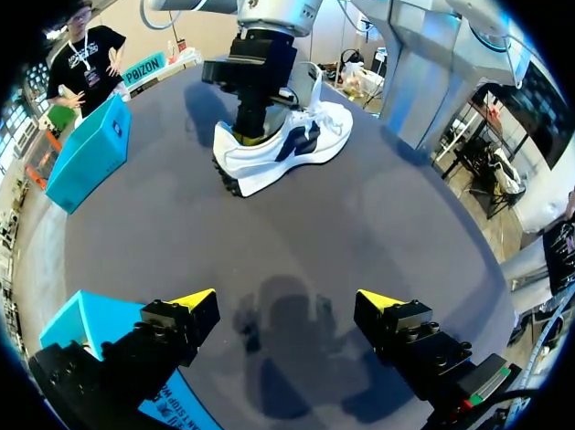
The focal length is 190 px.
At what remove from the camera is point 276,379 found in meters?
0.191

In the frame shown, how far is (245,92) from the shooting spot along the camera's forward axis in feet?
0.695

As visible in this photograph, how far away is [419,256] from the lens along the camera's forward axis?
0.879 ft

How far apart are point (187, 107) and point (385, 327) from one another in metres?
0.681

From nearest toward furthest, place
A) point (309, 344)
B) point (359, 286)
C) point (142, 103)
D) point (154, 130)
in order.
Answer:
1. point (309, 344)
2. point (359, 286)
3. point (154, 130)
4. point (142, 103)

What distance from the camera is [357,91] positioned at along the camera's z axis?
5.990 feet

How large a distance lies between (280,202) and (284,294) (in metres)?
0.146

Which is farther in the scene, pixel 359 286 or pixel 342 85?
pixel 342 85

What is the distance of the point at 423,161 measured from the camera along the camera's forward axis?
368 mm

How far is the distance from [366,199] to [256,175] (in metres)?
0.190

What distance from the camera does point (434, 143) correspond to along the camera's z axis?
2.054 feet

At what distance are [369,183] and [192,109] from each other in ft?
1.765

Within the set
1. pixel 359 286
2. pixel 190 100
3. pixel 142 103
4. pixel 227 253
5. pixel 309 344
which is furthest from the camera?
pixel 142 103

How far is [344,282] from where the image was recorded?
255mm

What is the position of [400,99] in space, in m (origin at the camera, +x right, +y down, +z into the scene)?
(0.444, -0.460, 0.561)

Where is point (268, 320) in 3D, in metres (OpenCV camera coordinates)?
(-0.026, 0.143, 0.232)

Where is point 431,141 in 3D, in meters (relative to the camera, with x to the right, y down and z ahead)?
(0.615, -0.323, 0.616)

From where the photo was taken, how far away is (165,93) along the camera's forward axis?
578 millimetres

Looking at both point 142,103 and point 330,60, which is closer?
point 142,103

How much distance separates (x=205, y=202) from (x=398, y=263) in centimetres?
34.0

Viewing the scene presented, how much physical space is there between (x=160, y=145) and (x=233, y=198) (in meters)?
0.298

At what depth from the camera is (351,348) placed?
8.26 inches

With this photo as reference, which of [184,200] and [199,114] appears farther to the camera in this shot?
[199,114]
